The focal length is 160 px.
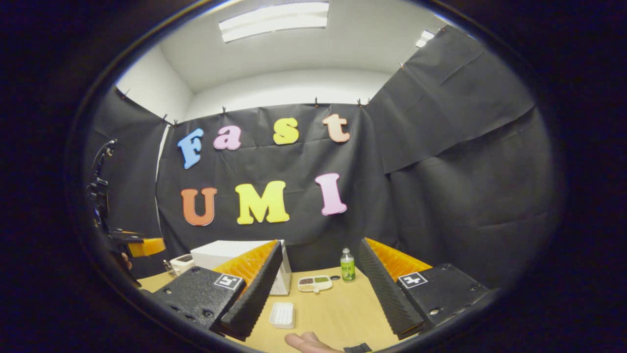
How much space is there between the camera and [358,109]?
1.212 metres

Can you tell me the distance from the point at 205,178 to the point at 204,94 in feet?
4.551

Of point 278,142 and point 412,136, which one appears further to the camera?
point 278,142

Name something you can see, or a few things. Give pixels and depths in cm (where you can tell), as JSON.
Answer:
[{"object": "food dish", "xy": [315, 283], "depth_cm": 59.5}, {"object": "small white ribbed tray", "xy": [283, 314]}, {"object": "green bottle", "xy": [348, 265], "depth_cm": 57.5}]

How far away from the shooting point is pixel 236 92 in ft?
4.488

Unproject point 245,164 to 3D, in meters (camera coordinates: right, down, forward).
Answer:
(-0.501, -0.125, 1.033)

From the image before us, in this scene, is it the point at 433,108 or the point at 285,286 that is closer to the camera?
the point at 285,286

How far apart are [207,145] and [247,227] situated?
2.566 feet

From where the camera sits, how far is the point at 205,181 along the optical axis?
0.937 metres

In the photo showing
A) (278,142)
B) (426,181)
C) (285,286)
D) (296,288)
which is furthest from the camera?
(278,142)

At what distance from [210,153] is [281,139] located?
0.579 meters

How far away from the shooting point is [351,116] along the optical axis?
3.883ft

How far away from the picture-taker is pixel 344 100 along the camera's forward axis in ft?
4.119

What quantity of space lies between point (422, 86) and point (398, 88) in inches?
8.62

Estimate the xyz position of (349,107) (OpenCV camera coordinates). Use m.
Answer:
(0.298, -0.720, 1.213)

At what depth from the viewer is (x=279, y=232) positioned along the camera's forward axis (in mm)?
927

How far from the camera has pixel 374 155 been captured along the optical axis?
41.82 inches

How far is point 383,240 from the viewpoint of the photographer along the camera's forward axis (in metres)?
0.898
